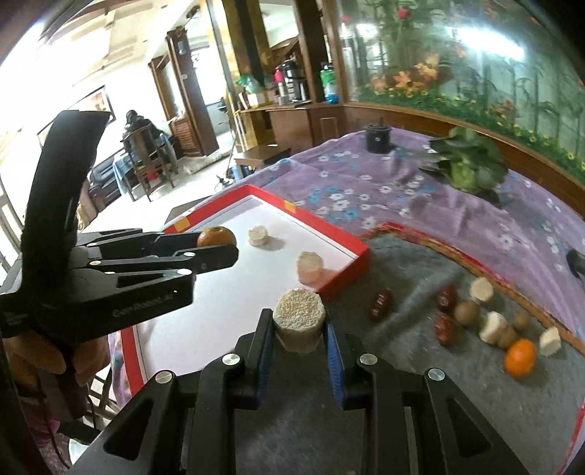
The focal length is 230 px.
Input: If this photo were mirrored side-to-side, on which side of centre would the tray at pixel <185, 338> be: left or right?
Output: right
Input: Would rotating the camera to the right push the tray at pixel <185, 338> further from the centre of view?
Output: yes
